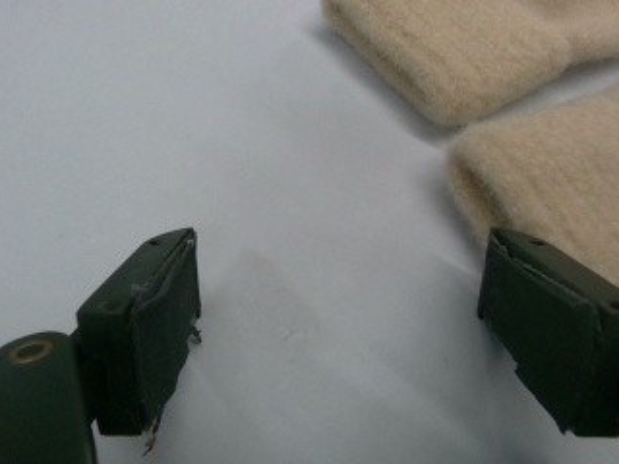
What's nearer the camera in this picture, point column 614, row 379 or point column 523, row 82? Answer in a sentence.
Point column 614, row 379 is nearer the lens.
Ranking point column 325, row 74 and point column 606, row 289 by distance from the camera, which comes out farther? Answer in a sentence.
I'd go with point column 325, row 74.
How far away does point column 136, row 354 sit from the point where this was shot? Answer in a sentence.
I'd estimate 62 millimeters.
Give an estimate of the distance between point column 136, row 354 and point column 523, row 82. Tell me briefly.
132 millimeters or so.
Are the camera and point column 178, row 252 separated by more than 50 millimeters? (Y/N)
Y
